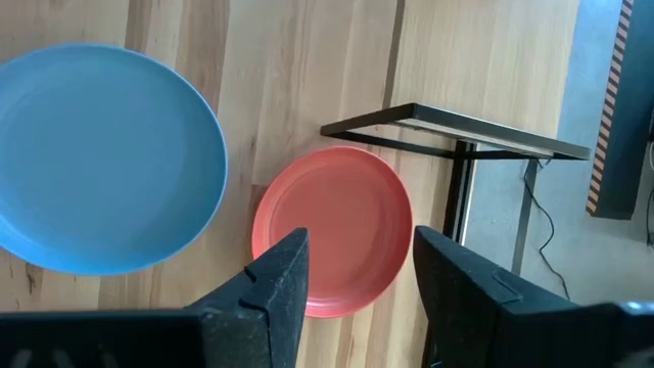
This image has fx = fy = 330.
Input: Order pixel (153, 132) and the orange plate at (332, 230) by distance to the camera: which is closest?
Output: Pretty sure it's pixel (153, 132).
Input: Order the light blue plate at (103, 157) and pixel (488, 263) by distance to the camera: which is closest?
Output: Pretty sure it's pixel (488, 263).
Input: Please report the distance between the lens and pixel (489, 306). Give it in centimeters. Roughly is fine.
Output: 6 centimeters from the camera.
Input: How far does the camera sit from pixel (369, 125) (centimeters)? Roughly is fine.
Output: It's about 28 centimeters away.
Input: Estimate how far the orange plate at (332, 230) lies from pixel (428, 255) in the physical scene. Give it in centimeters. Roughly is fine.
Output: It's about 31 centimeters.
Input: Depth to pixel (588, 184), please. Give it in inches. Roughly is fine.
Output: Somewhere near 78 inches.
